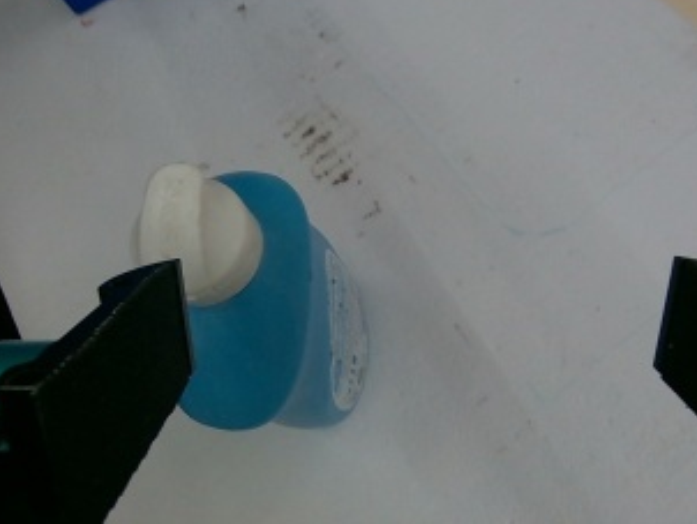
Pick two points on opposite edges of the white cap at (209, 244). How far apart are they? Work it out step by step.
True size ≈ 3.4 cm
Edge pixels: (146, 192), (250, 277)
Size in pixels = sqrt((250 - 146)^2 + (277 - 192)^2) = 134 px
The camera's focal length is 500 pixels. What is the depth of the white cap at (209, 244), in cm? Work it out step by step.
Distance from the camera = focal length * true size / size in pixels = 500 * 3.4 / 134 = 12.7 cm
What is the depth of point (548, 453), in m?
0.27
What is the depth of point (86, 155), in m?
0.38
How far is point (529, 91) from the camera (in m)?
0.35
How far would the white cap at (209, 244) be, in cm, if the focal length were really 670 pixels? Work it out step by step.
Distance from the camera = focal length * true size / size in pixels = 670 * 3.4 / 134 = 17.0 cm
